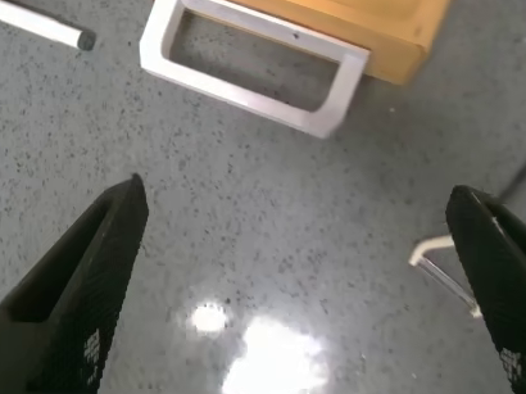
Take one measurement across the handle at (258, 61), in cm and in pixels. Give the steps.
Physical size: about 14.5 cm
Edges: (148, 20), (351, 97)
Size in pixels = sqrt((351 - 148)^2 + (97 - 20)^2) = 217 px
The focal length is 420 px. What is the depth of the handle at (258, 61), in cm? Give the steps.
Distance from the camera = focal length * physical size / size in pixels = 420 * 14.5 / 217 = 28.1 cm
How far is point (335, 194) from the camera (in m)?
0.31
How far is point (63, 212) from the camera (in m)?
0.34
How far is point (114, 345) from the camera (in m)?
0.33
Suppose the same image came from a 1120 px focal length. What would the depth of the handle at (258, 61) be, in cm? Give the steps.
Distance from the camera = focal length * physical size / size in pixels = 1120 * 14.5 / 217 = 74.8 cm
